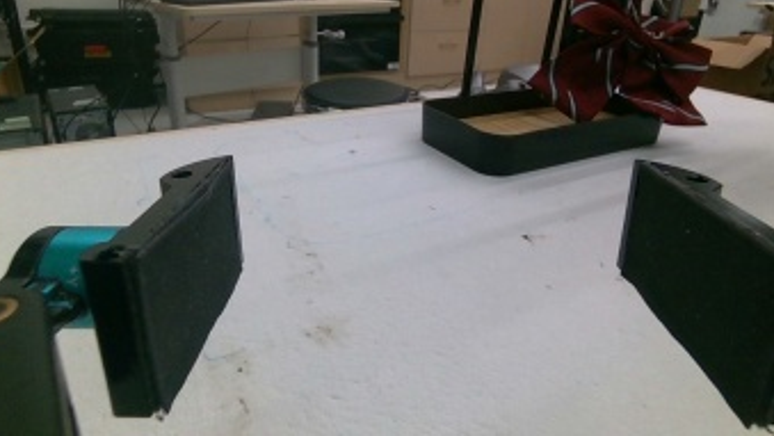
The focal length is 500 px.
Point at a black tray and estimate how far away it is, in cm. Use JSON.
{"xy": [496, 156], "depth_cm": 33.7}
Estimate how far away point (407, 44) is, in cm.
291.4
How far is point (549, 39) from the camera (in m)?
0.453
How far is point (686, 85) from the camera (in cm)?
41.4
